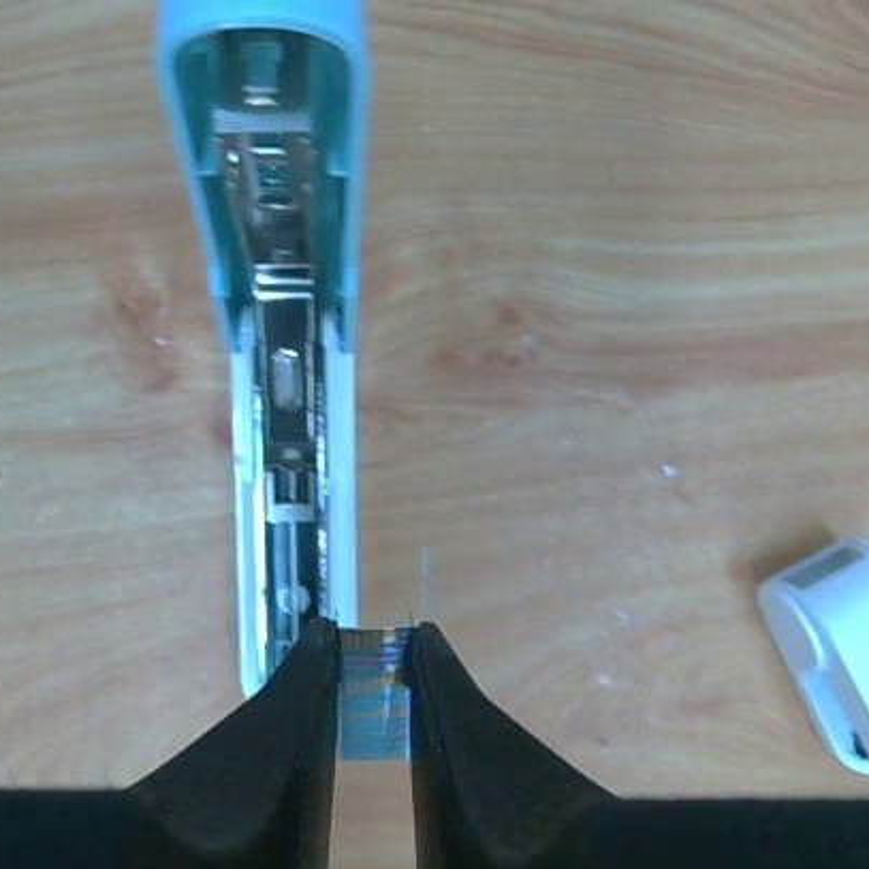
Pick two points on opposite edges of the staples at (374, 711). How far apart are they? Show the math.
Real size ≈ 2.1 cm
Edge pixels: (374, 761), (376, 631)
Size in pixels = √((376 - 374)² + (761 - 631)²) = 130 px
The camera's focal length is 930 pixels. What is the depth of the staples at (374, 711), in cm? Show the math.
Depth = focal length × real size / size in pixels = 930 × 2.1 / 130 = 15.0 cm
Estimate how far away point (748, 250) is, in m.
0.233
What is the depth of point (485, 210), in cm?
22.9
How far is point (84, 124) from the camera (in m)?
0.222
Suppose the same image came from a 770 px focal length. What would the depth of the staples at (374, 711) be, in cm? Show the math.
Depth = focal length × real size / size in pixels = 770 × 2.1 / 130 = 12.4 cm
